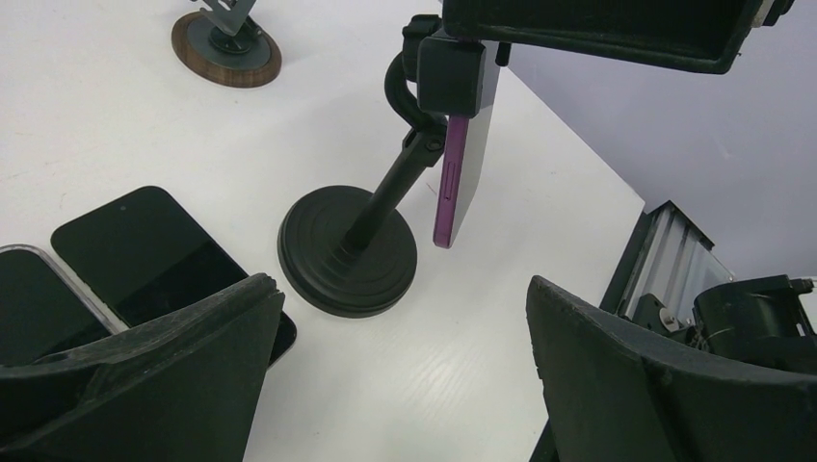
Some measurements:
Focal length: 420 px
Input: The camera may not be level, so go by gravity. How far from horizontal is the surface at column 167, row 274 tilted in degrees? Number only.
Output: 1
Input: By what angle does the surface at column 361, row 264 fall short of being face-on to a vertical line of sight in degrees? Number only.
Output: 2
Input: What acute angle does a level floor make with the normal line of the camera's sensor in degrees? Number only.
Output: 50
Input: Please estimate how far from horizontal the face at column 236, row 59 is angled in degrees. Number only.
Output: 6
